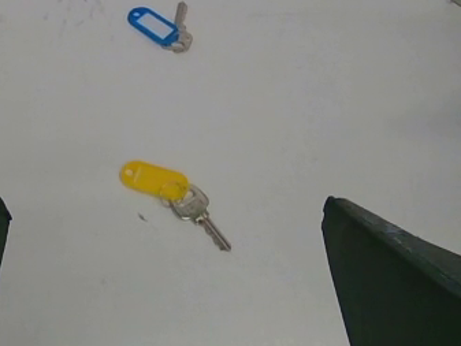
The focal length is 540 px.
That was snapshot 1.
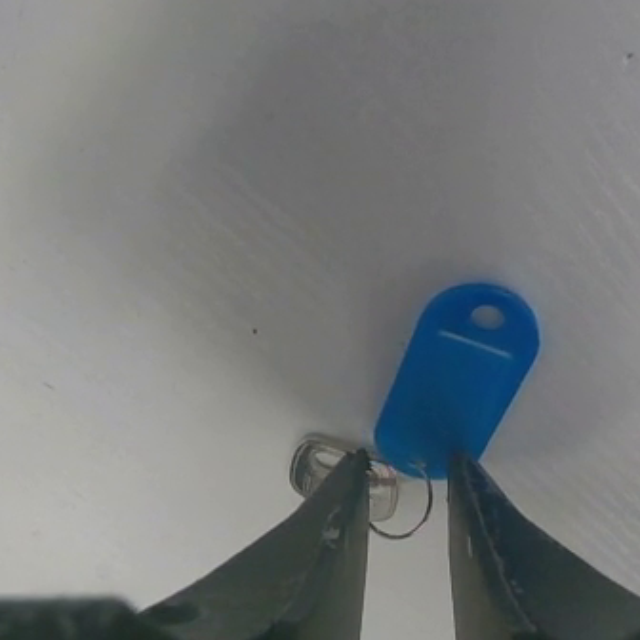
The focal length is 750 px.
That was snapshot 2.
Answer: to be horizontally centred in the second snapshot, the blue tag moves left.
